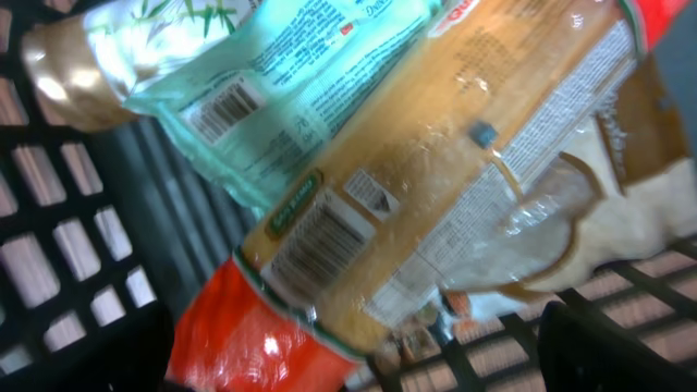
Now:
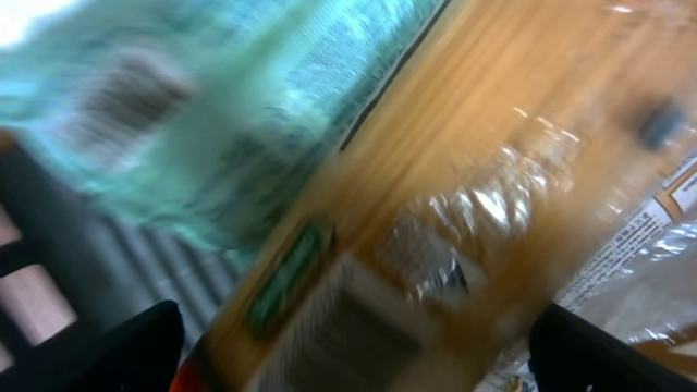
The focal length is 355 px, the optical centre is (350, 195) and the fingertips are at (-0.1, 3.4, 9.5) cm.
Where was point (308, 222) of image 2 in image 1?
[311, 174]
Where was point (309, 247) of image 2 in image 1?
[309, 187]
